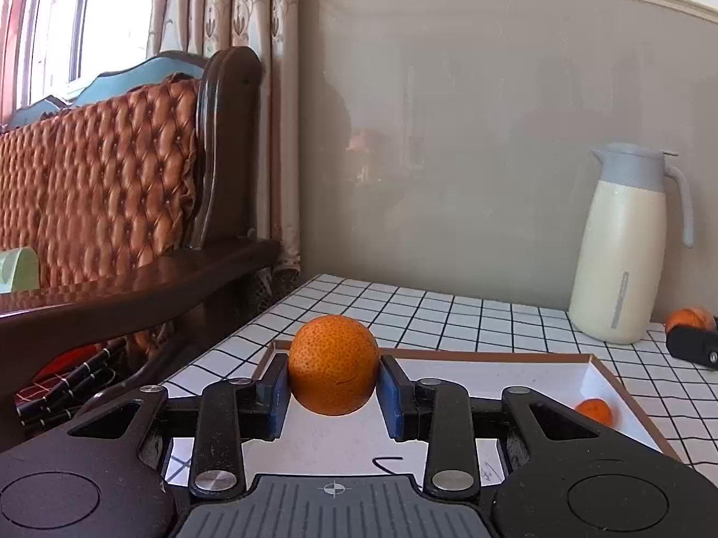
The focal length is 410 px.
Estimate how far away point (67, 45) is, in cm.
107.8
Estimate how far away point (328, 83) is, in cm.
69.2
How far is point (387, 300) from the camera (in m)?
0.63
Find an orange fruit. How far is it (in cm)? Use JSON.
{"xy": [333, 362], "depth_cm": 13.4}
